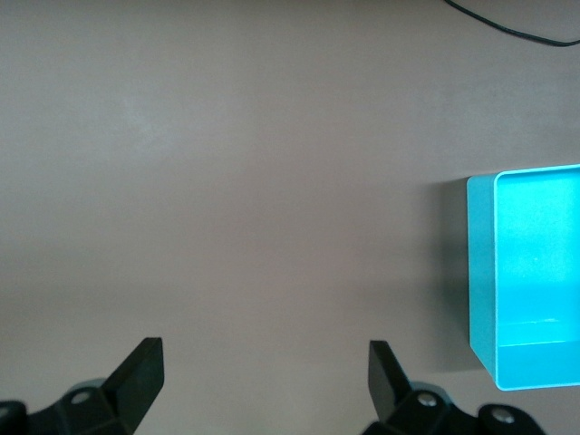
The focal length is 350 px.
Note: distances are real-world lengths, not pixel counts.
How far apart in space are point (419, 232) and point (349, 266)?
127mm

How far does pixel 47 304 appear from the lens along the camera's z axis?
59.9 cm

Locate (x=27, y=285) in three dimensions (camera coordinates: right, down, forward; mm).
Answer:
(-453, 115, 595)

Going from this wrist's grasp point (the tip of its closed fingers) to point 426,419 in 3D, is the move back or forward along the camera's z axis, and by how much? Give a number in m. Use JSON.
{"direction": "back", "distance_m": 0.068}

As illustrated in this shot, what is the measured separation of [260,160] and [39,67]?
376 millimetres

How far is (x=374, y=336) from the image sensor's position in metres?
0.601

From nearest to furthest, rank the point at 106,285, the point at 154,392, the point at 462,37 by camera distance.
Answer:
the point at 154,392
the point at 462,37
the point at 106,285

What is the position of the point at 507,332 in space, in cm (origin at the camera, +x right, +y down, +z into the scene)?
(36.9, 19.4, 59.5)

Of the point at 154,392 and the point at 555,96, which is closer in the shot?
the point at 154,392

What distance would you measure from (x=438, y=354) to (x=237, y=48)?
60.6cm

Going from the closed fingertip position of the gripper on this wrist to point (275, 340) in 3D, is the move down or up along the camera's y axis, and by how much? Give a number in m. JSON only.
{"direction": "down", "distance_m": 0.150}

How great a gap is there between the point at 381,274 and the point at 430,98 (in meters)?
0.291

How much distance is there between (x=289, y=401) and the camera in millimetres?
619

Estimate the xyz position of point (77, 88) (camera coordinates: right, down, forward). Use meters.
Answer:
(-0.339, -0.206, 0.549)

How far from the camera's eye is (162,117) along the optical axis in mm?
554

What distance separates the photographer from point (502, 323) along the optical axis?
593mm

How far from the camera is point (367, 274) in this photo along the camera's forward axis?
0.586 meters

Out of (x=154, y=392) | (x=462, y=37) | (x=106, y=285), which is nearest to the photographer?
(x=154, y=392)

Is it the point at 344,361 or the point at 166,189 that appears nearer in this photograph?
the point at 166,189

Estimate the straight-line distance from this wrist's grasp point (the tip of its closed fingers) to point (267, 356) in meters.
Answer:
0.480

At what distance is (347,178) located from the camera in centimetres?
56.4

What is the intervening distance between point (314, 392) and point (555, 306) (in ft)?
1.429

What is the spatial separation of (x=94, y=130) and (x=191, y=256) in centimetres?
25.3

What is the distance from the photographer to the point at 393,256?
581 mm

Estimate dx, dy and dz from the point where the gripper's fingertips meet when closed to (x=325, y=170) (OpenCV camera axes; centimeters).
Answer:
(6.4, -13.7, 39.9)

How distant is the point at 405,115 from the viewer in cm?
54.9

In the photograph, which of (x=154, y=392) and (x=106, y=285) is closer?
(x=154, y=392)
